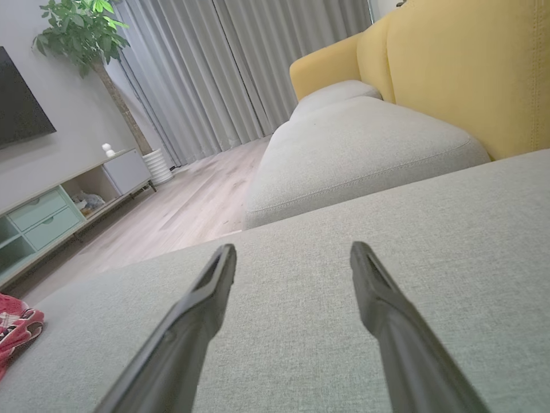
Seen from the camera, the spot at pixel (211, 75) lies at a depth of 361.0 cm.
From the lens, the spot at pixel (322, 171) is about 65.5 cm away.
The range offset of the spot at pixel (132, 34) beyond the spot at pixel (426, 63) is 267.1 cm.
Comparing how far the spot at pixel (212, 83) and the spot at pixel (526, 307) are from the camera, the farther is the spot at pixel (212, 83).
The z-distance from the camera to the spot at pixel (504, 279) is 19.9 cm.
Straight-line distance, the spot at pixel (211, 75) to the spot at pixel (426, 63): 321.7 cm.
